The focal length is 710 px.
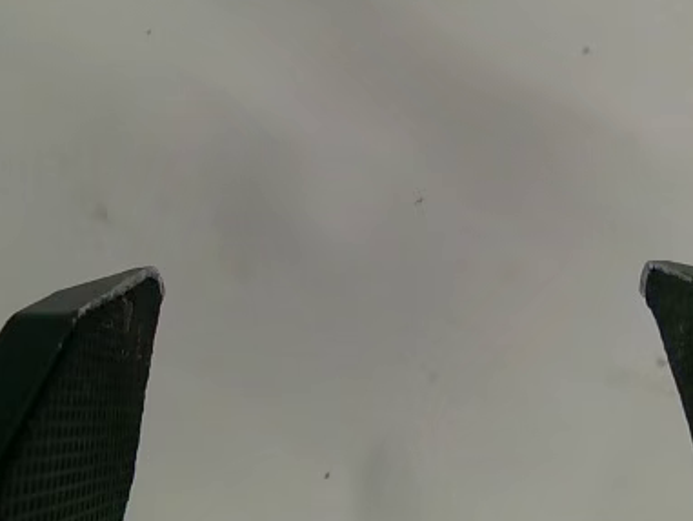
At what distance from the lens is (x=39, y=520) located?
6.3cm

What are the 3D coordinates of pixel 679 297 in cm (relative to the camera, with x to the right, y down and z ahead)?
(4.3, 0.5, 9.3)

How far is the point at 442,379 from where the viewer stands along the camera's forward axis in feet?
0.491

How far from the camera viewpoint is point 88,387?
75mm

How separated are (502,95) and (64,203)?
108mm

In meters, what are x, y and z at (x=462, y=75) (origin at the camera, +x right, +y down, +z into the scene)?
(0.028, -0.045, 0.173)

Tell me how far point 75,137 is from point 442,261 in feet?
0.308

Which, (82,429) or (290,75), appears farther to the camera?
(290,75)

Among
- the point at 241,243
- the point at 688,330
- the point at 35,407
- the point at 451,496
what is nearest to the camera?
the point at 35,407

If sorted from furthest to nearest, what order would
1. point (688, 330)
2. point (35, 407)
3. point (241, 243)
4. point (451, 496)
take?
point (241, 243) > point (451, 496) > point (688, 330) > point (35, 407)

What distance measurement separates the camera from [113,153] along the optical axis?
0.563 ft

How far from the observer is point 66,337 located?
0.071 m

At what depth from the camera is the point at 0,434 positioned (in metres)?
0.061

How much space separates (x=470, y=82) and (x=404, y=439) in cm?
8.5

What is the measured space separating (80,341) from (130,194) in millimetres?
100

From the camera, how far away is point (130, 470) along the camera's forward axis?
87 mm

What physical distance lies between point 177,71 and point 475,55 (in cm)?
7.4

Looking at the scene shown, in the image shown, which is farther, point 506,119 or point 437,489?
point 506,119

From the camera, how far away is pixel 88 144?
6.80 inches

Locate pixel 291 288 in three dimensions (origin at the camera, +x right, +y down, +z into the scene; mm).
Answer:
(-12, 6, 158)

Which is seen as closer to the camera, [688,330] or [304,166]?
[688,330]

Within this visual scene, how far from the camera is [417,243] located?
161 millimetres

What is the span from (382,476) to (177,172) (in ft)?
0.274
